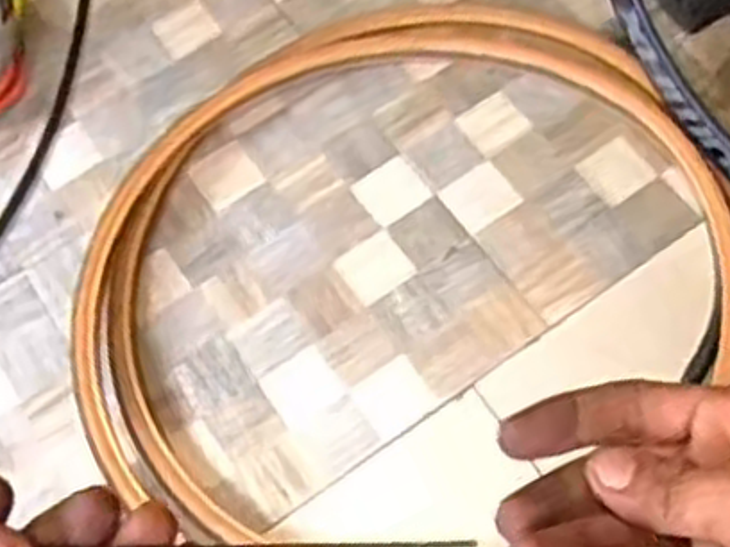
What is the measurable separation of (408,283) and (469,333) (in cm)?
8.5

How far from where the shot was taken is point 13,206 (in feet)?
4.352

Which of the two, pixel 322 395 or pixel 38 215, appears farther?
pixel 38 215

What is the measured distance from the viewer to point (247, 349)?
3.901 ft

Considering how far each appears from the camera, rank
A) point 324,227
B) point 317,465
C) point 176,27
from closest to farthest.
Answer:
point 317,465, point 324,227, point 176,27

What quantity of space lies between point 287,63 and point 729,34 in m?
0.494

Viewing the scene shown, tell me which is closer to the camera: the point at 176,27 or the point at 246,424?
the point at 246,424

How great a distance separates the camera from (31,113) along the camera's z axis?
1.359 m

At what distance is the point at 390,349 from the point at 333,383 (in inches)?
2.58

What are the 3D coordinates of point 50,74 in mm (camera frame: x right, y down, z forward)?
(-356, -228, 1379)

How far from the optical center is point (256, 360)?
3.879ft

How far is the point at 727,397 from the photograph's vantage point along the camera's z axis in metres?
0.372

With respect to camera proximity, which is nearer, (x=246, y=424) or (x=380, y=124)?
(x=246, y=424)

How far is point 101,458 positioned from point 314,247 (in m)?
0.299

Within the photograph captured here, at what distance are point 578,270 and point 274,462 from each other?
35.3 cm

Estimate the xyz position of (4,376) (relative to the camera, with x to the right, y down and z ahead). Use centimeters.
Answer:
(-36.3, 10.5, 123.0)

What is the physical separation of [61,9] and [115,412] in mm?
530

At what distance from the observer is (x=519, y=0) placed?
1.324 metres

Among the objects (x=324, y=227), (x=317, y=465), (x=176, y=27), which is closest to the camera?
(x=317, y=465)

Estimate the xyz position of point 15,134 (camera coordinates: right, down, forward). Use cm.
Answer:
(-38.7, -15.5, 134.8)

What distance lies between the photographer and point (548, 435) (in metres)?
0.384

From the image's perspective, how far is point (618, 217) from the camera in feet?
3.911

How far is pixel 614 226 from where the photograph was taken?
1.188 meters
